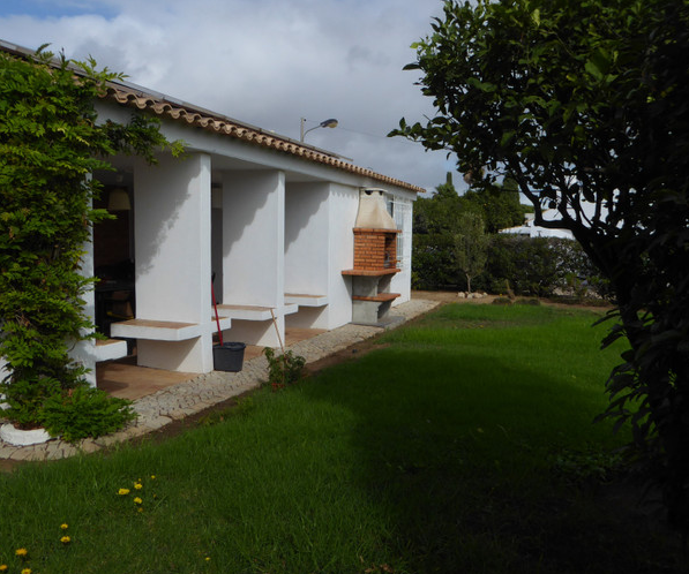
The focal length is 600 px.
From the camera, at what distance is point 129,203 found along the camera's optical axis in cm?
1130

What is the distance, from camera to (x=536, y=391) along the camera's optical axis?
6702 millimetres

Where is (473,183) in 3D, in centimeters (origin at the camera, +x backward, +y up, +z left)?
(-415, 71, -89)

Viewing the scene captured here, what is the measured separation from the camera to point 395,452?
15.4ft

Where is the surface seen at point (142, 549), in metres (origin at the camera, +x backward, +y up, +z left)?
(-3.30, -1.44, 1.11)

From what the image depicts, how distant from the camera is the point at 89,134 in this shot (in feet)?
17.3

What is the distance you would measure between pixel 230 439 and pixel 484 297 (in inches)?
549

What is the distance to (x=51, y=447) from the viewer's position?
5.12 meters

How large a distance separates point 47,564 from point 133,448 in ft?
5.67

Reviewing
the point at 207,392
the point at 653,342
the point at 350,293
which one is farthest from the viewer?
the point at 350,293

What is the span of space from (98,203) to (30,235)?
6931 mm

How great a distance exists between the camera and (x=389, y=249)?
13454mm

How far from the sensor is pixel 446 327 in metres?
12.0

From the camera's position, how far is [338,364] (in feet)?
27.7

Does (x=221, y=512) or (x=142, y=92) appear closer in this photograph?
(x=221, y=512)

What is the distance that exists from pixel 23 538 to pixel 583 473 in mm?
3634

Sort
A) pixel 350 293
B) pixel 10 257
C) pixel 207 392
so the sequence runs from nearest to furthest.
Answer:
1. pixel 10 257
2. pixel 207 392
3. pixel 350 293

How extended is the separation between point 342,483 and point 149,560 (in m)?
1.37

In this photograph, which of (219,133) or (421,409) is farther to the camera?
(219,133)

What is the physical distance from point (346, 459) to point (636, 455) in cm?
233

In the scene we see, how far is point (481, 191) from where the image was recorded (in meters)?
4.18

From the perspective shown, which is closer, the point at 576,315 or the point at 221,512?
the point at 221,512

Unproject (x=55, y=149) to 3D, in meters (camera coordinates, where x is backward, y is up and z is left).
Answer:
(-5.07, 1.15, 2.41)
